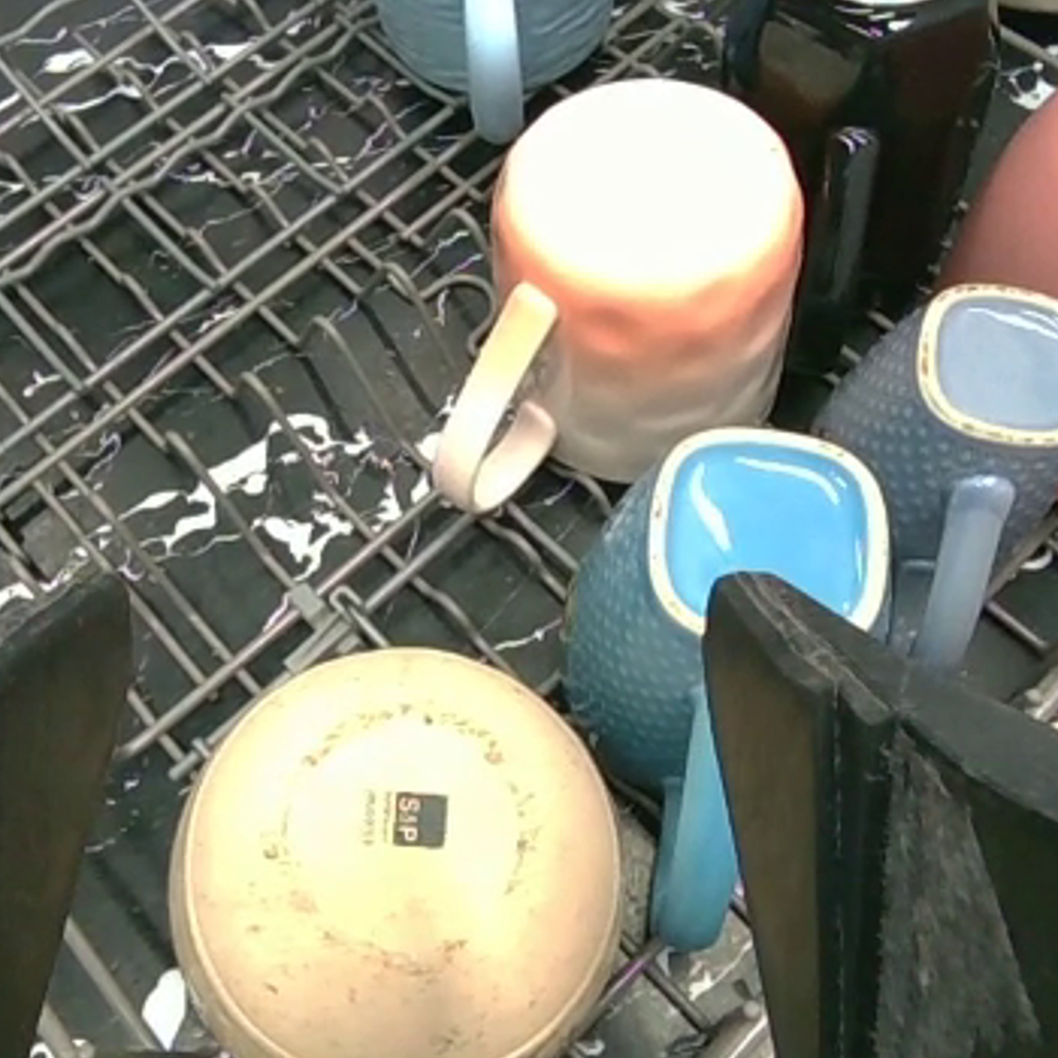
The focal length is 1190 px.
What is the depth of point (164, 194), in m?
0.457
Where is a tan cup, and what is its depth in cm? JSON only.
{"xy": [397, 856], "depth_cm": 23.2}
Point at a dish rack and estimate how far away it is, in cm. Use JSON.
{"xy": [28, 234], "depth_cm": 45.4}
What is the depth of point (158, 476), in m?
0.398
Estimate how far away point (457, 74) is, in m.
0.440
